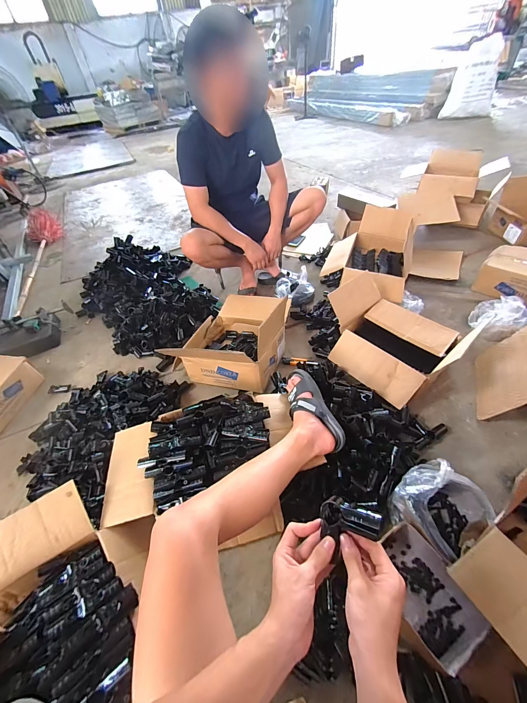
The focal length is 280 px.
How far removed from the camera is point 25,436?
1024 millimetres

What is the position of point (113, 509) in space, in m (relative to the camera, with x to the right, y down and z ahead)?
(-0.375, 0.395, 0.700)

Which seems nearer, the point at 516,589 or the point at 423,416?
the point at 516,589

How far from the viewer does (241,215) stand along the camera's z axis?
145.5 cm

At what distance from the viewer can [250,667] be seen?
0.318m

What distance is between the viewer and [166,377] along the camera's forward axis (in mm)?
1188

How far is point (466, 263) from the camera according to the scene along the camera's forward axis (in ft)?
5.252

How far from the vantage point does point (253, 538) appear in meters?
0.718

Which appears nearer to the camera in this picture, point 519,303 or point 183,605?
point 183,605

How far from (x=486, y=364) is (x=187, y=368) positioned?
3.719ft

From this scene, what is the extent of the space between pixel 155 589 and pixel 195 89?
1519mm

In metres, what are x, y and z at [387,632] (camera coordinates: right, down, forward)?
(0.143, 0.323, 0.322)

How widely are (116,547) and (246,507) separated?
0.322 m

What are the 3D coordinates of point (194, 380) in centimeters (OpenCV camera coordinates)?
(-27.7, 11.6, 112.6)

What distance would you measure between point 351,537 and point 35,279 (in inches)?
91.42

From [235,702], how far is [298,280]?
1.375m

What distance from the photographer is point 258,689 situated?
1.018ft

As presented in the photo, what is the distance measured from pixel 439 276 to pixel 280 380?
1.117 m

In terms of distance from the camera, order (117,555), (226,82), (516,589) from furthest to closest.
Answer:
1. (226,82)
2. (117,555)
3. (516,589)

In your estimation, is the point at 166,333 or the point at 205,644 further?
the point at 166,333

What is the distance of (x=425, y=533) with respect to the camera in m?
0.635

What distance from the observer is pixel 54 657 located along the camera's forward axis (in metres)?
0.513

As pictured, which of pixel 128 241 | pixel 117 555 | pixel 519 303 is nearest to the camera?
pixel 117 555
